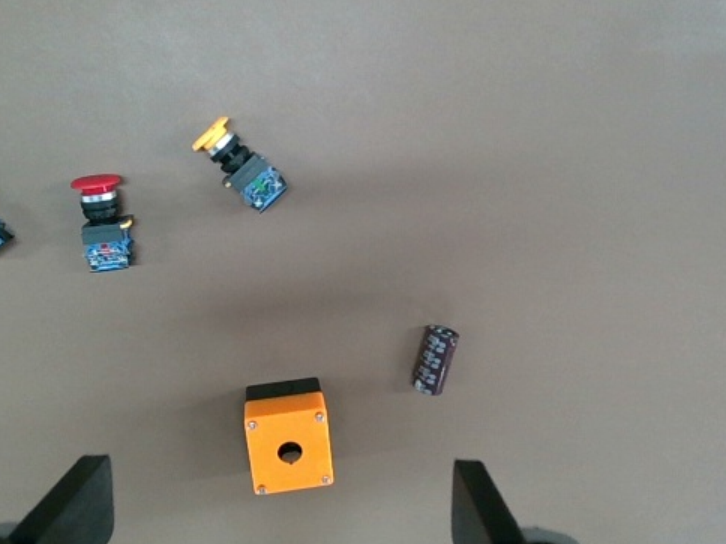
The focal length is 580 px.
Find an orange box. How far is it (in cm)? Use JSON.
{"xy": [287, 436], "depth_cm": 51.0}
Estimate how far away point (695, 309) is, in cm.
59.2
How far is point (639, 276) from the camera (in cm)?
57.5
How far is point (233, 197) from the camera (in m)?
0.510
